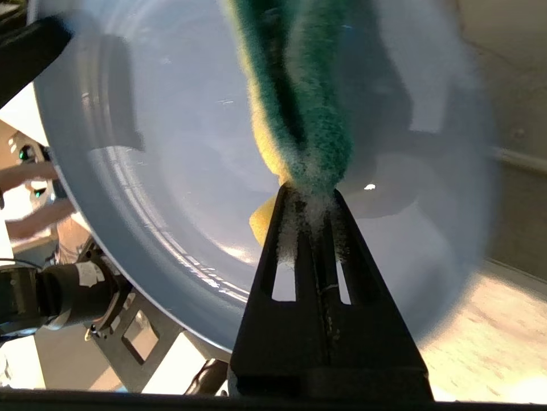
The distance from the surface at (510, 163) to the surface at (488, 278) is 7.5 inches.
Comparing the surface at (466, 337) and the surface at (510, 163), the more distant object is the surface at (510, 163).
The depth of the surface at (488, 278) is 8.2 inches.
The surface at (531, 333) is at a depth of 7.9 inches.
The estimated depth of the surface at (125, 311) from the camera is 20.9 inches.
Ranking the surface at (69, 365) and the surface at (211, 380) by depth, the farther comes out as the surface at (69, 365).
